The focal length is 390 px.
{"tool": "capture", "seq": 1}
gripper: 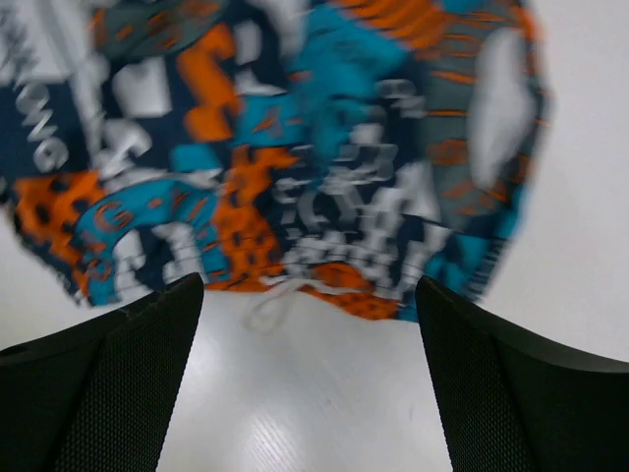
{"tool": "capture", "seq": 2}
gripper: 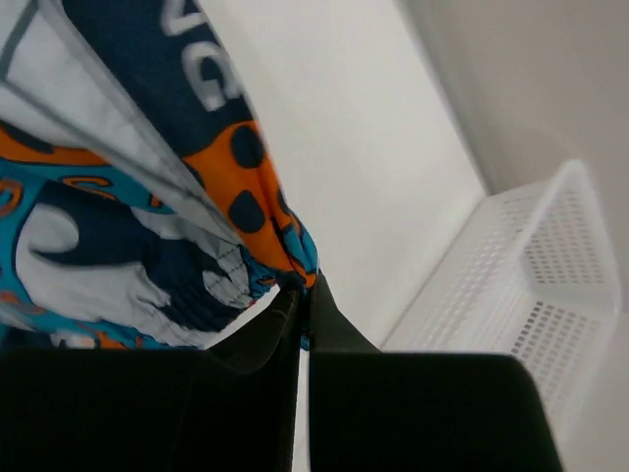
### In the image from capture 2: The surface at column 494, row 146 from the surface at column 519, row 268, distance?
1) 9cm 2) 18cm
2) 18cm

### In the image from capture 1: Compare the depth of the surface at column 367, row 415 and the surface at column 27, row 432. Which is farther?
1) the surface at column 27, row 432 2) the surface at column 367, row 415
2) the surface at column 367, row 415

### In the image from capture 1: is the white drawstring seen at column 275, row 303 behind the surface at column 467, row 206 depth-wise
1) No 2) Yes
2) Yes

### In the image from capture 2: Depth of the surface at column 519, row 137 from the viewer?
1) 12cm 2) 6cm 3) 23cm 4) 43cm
4) 43cm

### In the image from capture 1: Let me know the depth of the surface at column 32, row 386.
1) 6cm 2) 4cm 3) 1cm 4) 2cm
1) 6cm

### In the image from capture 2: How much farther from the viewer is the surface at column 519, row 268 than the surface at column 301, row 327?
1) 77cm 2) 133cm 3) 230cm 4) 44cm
4) 44cm

